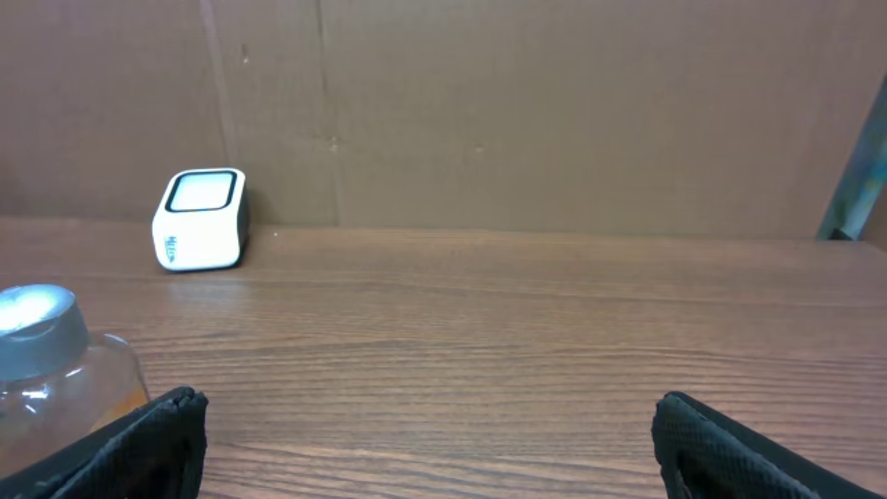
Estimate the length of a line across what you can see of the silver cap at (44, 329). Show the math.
True size ≈ 3.5 cm
Edges: (44, 284), (44, 374)
Size in the image = 374 - 284 = 90 px
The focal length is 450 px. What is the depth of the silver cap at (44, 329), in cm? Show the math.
Depth = focal length * true size / size in the image = 450 * 3.5 / 90 = 17.5 cm
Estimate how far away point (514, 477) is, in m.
0.28
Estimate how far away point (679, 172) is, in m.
0.59
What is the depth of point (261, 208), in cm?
64.7
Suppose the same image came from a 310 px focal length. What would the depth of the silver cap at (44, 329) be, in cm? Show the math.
Depth = focal length * true size / size in the image = 310 * 3.5 / 90 = 12.1 cm
